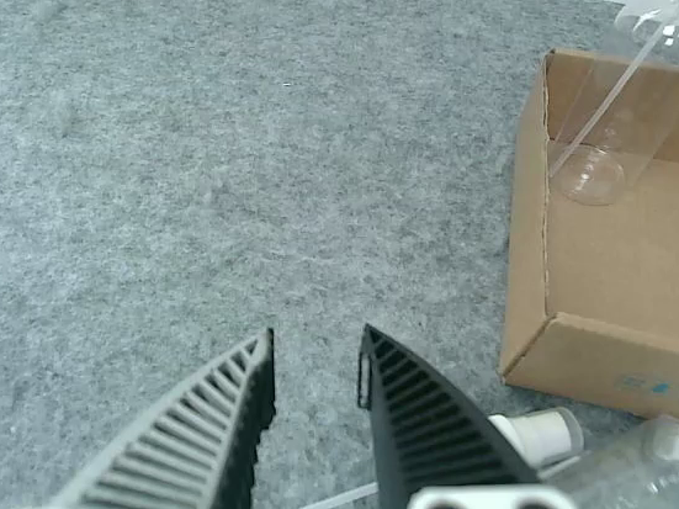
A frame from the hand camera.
<question>Estimate the distance that separates point (670,383) and point (125,170). Give it in millimeters. Just the number.</question>
<answer>288</answer>
<question>If you stretched a string from point (207,64) straight to point (531,489), how long would it be (millimeters)? Just the number.</question>
<answer>354</answer>
<question>the depth at point (531,489) (millimeters)? Just the number.</question>
<answer>81</answer>
<question>does point (386,114) sit further than 800 mm away from the lens
Write 1 for yes and 0 for no.</question>
<answer>0</answer>
<question>quick q: point (459,466) under 40 mm from the cam? Write 1 for yes and 0 for no.</question>
<answer>0</answer>
<question>What's the depth of point (670,383) in this frame (millimeters)? Just the number.</question>
<answer>213</answer>
